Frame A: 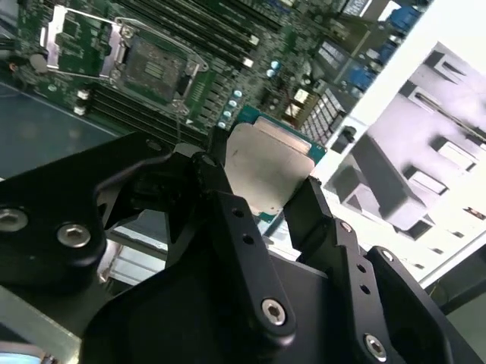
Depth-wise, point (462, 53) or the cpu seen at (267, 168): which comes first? The cpu seen at (267, 168).
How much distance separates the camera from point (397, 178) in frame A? 0.279 meters.
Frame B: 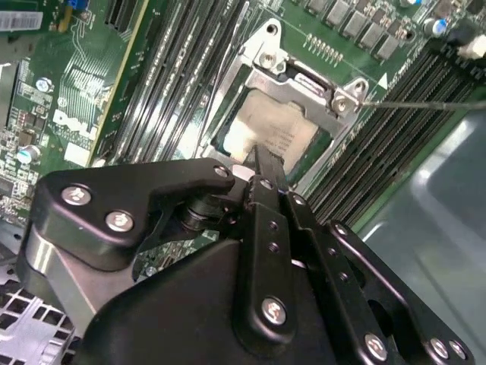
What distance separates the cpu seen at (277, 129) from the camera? 0.166 meters.
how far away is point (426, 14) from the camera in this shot 0.147 meters.
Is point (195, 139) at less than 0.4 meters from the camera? Yep.
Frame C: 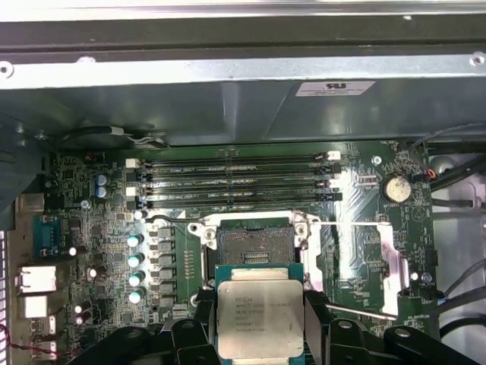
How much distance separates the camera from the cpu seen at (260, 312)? 0.150 meters.
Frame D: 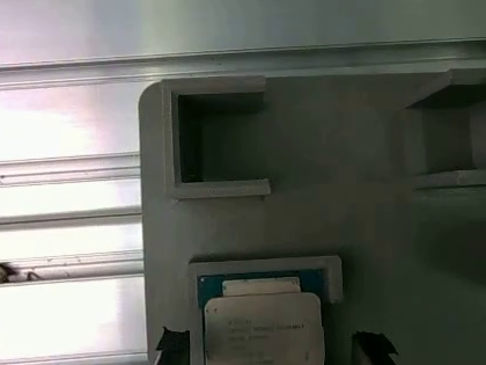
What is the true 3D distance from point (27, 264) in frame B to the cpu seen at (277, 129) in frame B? 0.127 meters.
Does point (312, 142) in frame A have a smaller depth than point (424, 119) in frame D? Yep.
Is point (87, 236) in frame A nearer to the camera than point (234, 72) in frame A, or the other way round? Point (87, 236) in frame A.
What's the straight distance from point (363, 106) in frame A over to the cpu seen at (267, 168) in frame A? 0.083 meters.
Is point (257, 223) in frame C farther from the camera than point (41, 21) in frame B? Yep.
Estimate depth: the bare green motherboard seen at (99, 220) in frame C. 0.232 meters.
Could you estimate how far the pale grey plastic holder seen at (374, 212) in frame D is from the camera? 0.184 meters.
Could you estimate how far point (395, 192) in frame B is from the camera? 0.193 meters.
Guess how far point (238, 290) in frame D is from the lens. 0.169 meters.
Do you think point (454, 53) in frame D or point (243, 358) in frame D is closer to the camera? Point (243, 358) in frame D.
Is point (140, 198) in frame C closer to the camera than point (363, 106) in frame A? Nope.
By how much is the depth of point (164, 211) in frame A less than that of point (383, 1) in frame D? 0.084 meters.
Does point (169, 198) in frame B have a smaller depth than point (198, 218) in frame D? Yep.
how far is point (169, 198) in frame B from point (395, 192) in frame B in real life 0.156 meters.
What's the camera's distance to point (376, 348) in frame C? 0.105 meters.
